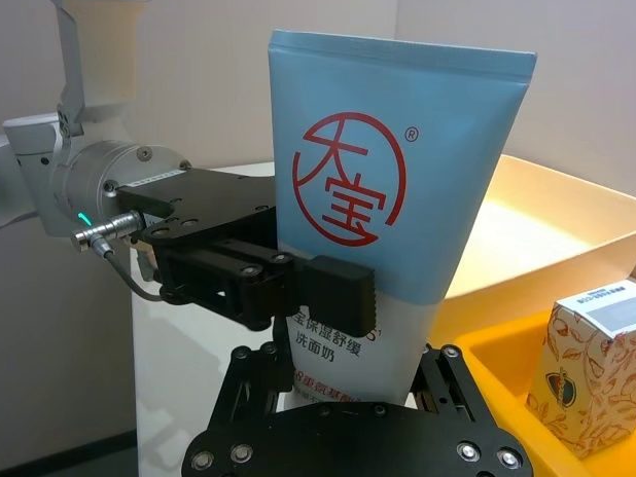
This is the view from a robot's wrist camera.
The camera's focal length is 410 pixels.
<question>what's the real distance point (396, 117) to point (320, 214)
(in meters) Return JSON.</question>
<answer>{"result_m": 0.035}</answer>
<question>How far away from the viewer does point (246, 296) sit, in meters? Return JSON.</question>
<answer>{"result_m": 0.107}</answer>
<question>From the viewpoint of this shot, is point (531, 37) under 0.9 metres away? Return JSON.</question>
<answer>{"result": true}</answer>
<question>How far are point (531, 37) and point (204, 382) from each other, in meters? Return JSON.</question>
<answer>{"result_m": 0.538}</answer>
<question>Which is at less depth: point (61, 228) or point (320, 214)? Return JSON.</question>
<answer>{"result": "point (320, 214)"}</answer>
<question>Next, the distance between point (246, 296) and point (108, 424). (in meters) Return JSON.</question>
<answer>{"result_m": 1.017}</answer>
